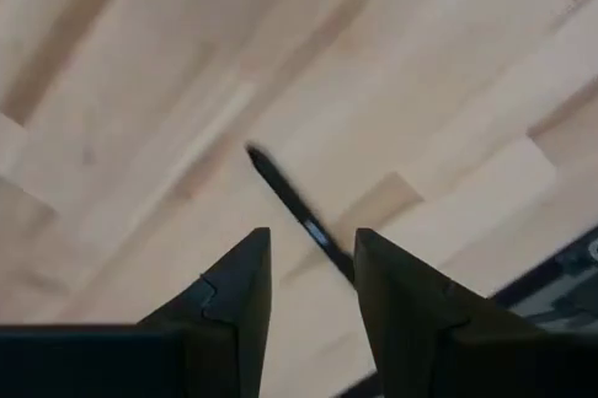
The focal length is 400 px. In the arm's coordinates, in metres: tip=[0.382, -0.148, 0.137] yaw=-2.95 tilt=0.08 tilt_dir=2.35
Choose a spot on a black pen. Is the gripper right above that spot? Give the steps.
Black pen: pixel (263, 165)
Spot straight below the gripper: (290, 121)
Gap right in the image ≈ -0.016 m
Gap up in the image ≈ -0.029 m
Image right, in the arm's axes = (cos(yaw), sin(yaw)) = (cos(-2.95), sin(-2.95)) = (-0.982, -0.190)
Image up, in the arm's axes = (-sin(yaw), cos(yaw)) = (0.190, -0.982)
Move = gap right · image right + gap up · image up = -0.016 · (-0.982, -0.190) + (-0.029) · (0.190, -0.982) = (0.010, 0.032) m
New position = tip + move = (0.382, -0.148) + (0.010, 0.032) = (0.392, -0.116) m
Length of the move = √(0.010² + 0.032²) = 0.034 m
Lined up (within 0.02 m)? 0.034 ≥ 0.02, so no
